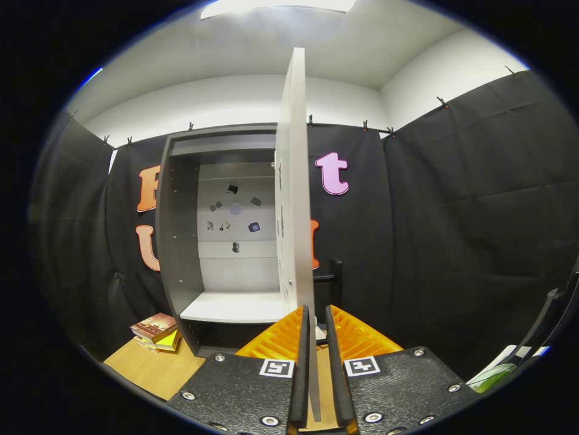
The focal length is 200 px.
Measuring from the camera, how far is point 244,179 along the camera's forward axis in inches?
29.65

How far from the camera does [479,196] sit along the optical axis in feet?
1.590

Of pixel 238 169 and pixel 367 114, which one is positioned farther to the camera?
pixel 367 114

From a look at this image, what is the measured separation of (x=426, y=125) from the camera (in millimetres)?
679

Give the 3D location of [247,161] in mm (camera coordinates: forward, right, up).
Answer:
(720, -164, 244)

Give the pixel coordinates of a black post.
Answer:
(335, 278)

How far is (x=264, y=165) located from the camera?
76.1 centimetres

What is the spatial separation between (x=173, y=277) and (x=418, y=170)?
109.8 cm

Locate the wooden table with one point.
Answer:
[154,368]

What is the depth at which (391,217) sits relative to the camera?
2.934 feet

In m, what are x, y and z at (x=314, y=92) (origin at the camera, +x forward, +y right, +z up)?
(1.142, 0.140, 1.036)

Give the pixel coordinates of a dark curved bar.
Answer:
(543,315)

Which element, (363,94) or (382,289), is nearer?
(382,289)

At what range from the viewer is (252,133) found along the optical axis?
19.43 inches

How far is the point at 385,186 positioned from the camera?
902 millimetres

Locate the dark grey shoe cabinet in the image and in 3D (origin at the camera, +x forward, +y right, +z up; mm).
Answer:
(178, 229), at (548, -350, -40)

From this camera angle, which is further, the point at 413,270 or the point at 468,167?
the point at 413,270

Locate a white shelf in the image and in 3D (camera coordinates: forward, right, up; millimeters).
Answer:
[232, 308], at (524, -182, -309)

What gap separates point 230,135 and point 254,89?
37.62 inches

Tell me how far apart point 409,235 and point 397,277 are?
254 mm

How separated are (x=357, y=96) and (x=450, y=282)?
1533 millimetres

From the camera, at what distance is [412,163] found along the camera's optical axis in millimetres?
815
